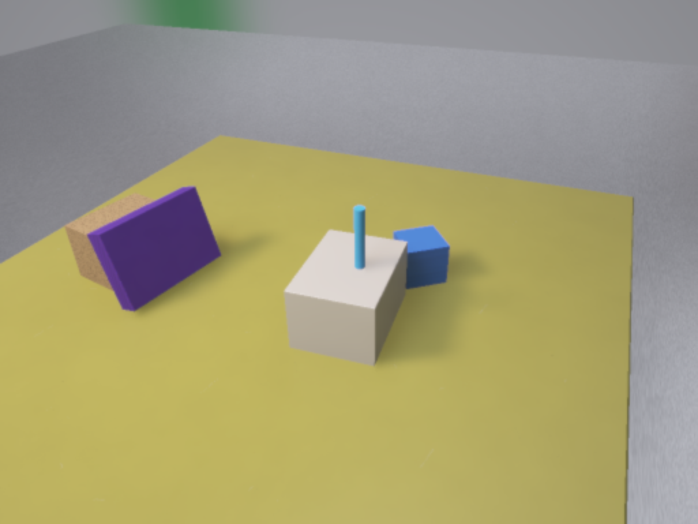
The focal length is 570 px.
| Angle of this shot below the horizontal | 33° |
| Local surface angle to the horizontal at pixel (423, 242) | 0° |
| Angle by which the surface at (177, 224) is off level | 74° |
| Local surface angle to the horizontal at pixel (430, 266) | 90° |
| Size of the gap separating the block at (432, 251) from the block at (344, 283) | 9 millimeters |
